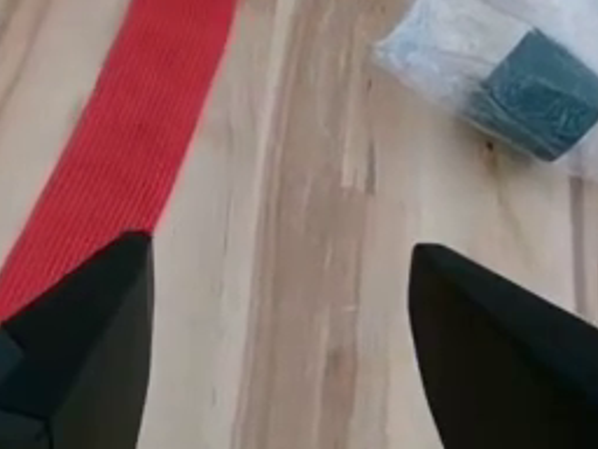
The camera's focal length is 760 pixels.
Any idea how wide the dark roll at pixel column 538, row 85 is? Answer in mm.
about 54 mm

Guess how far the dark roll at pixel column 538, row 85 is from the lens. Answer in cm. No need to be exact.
about 36 cm

